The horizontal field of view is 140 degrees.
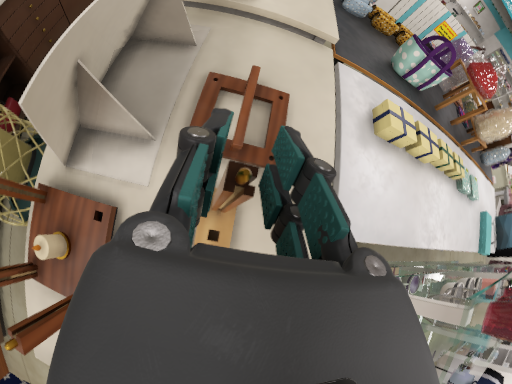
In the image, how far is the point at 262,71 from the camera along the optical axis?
1.383 ft

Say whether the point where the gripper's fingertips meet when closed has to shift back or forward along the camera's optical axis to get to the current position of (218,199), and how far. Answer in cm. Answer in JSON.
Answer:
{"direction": "forward", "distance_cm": 6.4}

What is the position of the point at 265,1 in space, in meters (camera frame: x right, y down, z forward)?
(0.027, -0.546, 0.427)

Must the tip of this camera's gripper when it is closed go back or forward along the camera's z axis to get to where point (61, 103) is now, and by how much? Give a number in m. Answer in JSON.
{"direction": "forward", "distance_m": 0.021}

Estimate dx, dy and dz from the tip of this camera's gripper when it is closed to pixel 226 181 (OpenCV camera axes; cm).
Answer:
(-1.5, 1.0, 1.6)

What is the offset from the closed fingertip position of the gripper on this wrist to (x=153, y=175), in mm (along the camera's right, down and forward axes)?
(-171, -11, 204)

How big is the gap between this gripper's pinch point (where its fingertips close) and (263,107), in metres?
0.319

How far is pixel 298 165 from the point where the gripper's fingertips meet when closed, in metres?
0.040

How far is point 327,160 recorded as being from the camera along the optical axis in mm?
424

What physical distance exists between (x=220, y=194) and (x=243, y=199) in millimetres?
19

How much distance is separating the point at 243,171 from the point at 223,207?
0.161 metres

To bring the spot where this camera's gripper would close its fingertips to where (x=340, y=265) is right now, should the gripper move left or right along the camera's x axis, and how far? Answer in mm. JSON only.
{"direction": "right", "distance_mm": 30}

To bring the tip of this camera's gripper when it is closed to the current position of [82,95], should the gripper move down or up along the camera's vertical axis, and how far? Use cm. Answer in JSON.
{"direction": "up", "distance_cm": 11.4}

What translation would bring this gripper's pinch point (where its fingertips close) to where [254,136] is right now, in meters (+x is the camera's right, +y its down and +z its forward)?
(0.002, -0.088, 0.262)

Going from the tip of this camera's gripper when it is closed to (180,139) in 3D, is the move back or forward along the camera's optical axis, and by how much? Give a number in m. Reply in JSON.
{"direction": "back", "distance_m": 0.050}

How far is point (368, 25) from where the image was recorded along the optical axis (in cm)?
67.3

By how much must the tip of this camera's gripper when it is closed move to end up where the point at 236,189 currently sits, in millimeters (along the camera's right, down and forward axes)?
(-9, 15, 29)

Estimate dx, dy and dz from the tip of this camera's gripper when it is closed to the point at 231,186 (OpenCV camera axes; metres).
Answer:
(-0.012, 0.013, 0.017)

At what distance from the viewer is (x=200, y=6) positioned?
1.446 feet

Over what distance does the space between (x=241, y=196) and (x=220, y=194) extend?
0.061 ft
